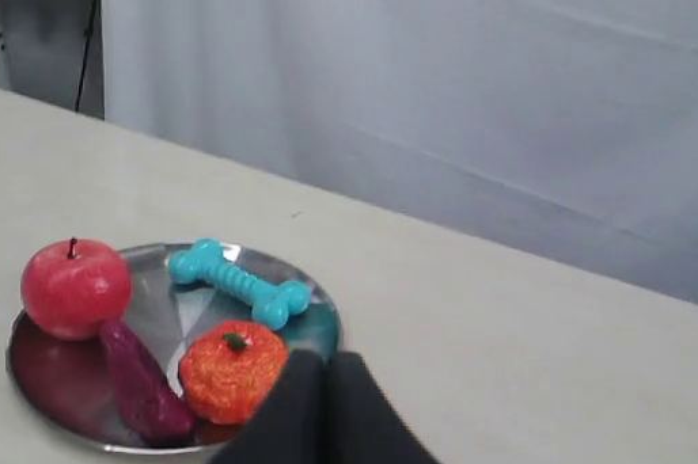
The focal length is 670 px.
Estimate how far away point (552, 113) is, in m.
1.020
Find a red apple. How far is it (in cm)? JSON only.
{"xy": [76, 285], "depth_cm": 50.8}
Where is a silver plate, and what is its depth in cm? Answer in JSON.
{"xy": [59, 375], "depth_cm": 50.5}
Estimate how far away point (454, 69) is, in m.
1.068
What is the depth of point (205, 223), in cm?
73.0
